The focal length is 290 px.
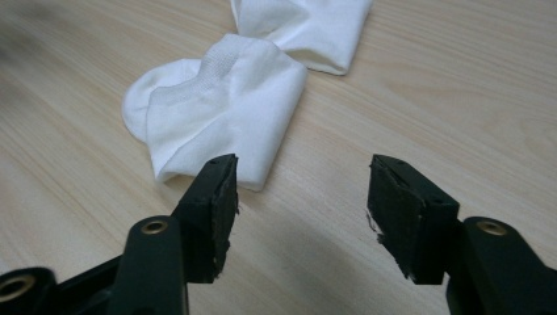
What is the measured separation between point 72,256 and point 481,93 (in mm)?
237

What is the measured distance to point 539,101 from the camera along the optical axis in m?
0.170

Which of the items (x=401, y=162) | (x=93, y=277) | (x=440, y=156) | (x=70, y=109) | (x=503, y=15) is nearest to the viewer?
(x=93, y=277)

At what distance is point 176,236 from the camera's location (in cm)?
6.4

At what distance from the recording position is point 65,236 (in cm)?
13.2

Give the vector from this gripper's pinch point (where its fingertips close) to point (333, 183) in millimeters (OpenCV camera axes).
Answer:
(19, 7, 32)

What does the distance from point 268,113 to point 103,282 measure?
10.7 cm

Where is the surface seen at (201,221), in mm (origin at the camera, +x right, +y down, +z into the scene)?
(-19, 16, 69)

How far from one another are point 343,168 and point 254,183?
0.155 ft

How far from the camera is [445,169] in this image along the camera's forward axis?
0.147 m

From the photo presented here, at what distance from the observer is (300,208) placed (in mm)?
137

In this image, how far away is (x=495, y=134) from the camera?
6.22 inches

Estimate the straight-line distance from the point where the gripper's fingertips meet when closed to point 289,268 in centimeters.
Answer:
4.3

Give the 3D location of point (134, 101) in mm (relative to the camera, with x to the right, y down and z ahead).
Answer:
(-87, -34, 173)

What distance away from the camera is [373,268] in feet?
0.400

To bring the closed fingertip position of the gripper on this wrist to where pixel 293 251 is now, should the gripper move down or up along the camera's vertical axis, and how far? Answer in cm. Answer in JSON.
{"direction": "down", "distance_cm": 3.5}

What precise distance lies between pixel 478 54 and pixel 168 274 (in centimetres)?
23.0

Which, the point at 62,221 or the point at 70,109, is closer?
the point at 62,221

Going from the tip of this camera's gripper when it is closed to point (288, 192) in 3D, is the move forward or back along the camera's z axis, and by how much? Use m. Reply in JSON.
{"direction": "forward", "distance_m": 0.029}

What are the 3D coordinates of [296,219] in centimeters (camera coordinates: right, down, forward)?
(0.9, 2.9, 13.4)

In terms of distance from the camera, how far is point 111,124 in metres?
0.168

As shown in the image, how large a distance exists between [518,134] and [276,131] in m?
0.135

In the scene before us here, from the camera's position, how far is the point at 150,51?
0.663 ft

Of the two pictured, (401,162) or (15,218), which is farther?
(15,218)

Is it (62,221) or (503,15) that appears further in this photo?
(503,15)

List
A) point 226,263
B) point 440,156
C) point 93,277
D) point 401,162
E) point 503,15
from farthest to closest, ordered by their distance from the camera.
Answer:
1. point 503,15
2. point 440,156
3. point 226,263
4. point 401,162
5. point 93,277

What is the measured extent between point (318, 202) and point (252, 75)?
7.5cm
